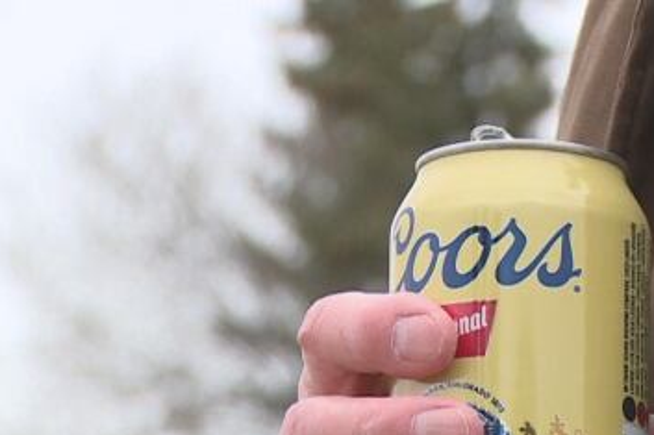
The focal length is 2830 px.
(1) Check the length of the can lid located at (512, 143). Roughly is fine.
Solution: That's around 5 cm.
